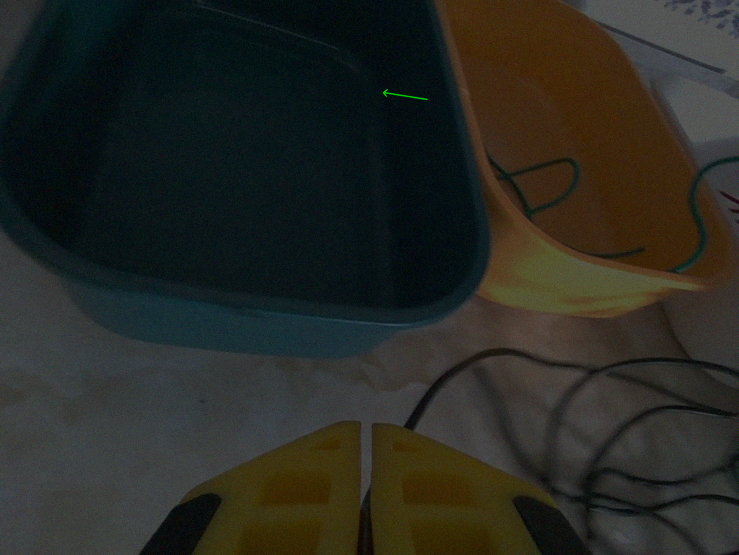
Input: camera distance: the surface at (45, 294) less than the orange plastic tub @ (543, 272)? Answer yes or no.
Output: Yes
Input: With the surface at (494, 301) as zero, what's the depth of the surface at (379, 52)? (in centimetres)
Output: 4.9 centimetres
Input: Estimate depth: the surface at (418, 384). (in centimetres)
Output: 20.6 centimetres
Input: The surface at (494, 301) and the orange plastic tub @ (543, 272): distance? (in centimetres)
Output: 4.1 centimetres
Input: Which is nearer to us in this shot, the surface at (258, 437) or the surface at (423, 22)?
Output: The surface at (258, 437)
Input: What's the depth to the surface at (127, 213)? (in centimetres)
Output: 19.2 centimetres
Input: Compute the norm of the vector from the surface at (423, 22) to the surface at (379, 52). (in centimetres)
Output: 4.4 centimetres
